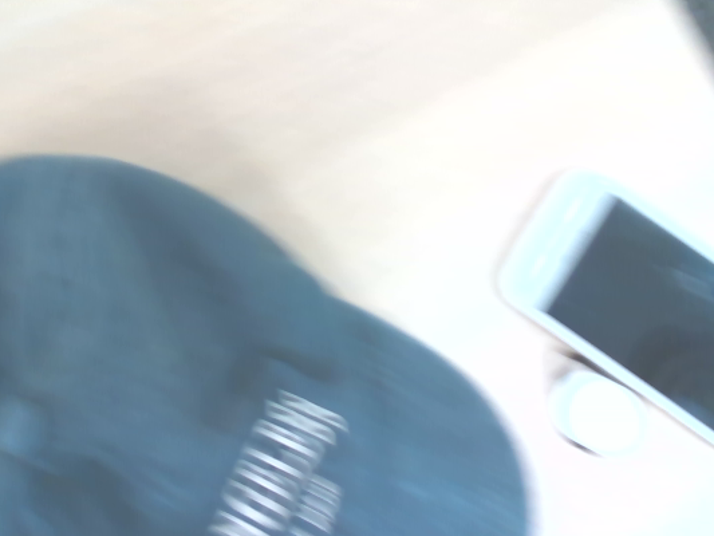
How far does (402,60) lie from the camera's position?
0.348m

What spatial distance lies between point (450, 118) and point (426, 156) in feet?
0.063

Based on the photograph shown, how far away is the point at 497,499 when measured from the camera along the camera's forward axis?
30.7 centimetres

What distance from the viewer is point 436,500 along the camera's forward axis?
0.300 m

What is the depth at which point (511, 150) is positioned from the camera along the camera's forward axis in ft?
1.150

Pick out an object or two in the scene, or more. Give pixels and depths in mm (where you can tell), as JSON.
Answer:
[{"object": "cap", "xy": [172, 417]}, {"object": "phone", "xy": [640, 310], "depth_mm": 348}]

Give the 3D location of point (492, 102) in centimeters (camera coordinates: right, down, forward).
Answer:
(5.8, -7.1, 35.1)

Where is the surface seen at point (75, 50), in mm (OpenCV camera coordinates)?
(-118, -91, 339)

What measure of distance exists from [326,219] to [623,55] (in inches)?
5.75

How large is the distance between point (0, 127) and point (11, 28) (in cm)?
4.2

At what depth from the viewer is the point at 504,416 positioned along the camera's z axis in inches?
13.63

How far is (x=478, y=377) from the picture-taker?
347 mm

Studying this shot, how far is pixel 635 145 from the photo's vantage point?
1.162ft

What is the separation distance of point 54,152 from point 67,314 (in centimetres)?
8.3

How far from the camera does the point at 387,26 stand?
1.142ft
